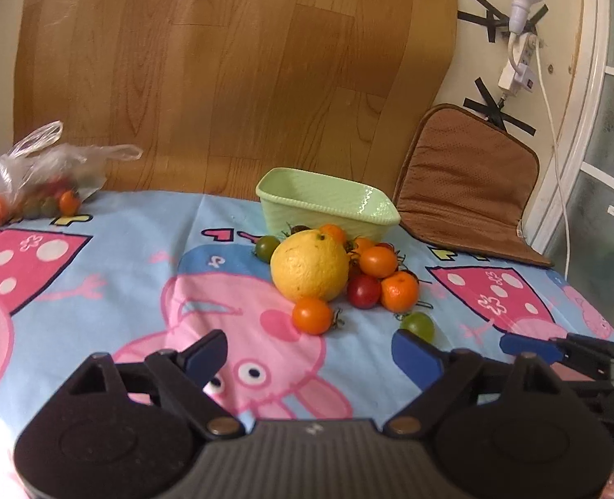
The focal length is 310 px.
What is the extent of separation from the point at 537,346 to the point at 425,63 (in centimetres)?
44.0

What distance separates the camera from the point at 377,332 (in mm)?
244

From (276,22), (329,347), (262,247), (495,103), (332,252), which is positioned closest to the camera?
(329,347)

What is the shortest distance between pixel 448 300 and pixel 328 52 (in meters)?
0.378

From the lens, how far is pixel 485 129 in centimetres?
49.0

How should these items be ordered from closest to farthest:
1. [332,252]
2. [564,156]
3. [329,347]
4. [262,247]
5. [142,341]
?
1. [142,341]
2. [329,347]
3. [332,252]
4. [262,247]
5. [564,156]

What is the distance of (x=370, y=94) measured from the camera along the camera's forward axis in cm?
43.9

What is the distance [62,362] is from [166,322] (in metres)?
0.087

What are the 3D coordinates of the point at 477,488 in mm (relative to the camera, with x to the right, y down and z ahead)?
(30, 42, 35)

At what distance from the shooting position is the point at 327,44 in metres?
0.378

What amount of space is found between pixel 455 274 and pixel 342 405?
0.269m

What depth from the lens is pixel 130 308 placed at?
206mm

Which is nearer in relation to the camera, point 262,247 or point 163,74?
point 262,247

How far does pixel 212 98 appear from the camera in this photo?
0.407 meters

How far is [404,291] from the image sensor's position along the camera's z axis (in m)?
0.260

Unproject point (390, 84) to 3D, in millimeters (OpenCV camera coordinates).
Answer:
(132, -267, 431)

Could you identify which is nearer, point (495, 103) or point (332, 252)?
point (332, 252)

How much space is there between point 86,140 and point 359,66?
0.460m

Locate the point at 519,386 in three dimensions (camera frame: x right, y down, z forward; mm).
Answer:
(57, 36, 61)

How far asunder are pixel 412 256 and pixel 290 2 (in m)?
0.406

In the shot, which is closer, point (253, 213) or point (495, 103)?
point (253, 213)

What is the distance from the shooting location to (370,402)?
0.593 ft

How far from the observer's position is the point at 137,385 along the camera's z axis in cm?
7.6
